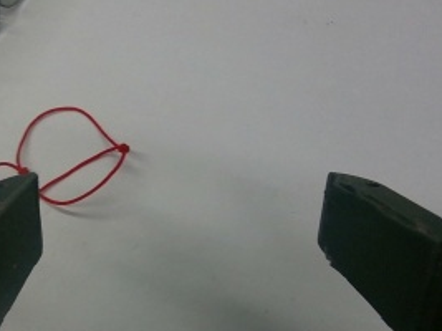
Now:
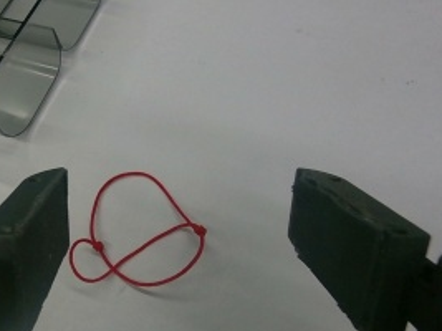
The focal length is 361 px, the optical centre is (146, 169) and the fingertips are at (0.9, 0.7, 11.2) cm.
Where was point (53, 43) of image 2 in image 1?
out of view
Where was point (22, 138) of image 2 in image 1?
out of view
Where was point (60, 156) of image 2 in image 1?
out of view
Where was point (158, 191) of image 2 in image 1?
[88, 123]
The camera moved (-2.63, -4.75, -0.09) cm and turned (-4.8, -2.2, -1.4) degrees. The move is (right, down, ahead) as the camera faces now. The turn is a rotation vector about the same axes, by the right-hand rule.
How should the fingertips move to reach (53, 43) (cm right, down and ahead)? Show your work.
In image 1: out of view, so can't triangulate
Depth by eye ≈ 19.8 cm
Right of the camera = (x - centre x) * depth / focal length = (53 - 146) * 19.8 / 361 = -5.1 cm
Down from the camera = (y - centre y) * depth / focal length = (43 - 169) * 19.8 / 361 = -6.9 cm
Offset = (right, down, depth) - fingertips = (-5.1, -6.9, 19.8) - (0.9, 0.7, 11.2) = (-6.0, -7.6, 8.6) cm
Is that point where the fingertips would close? no
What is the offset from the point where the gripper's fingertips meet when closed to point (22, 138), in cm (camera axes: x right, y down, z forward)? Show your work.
In image 1: out of view, so can't triangulate
Depth by eye ≈ 19.2 cm
Right of the camera = (x - centre x) * depth / focal length = (22 - 146) * 19.2 / 361 = -6.6 cm
Down from the camera = (y - centre y) * depth / focal length = (138 - 169) * 19.2 / 361 = -1.6 cm
Offset = (right, down, depth) - fingertips = (-6.6, -1.6, 19.2) - (0.9, 0.7, 11.2) = (-7.5, -2.3, 8.0) cm
Is that point where the fingertips would close? no
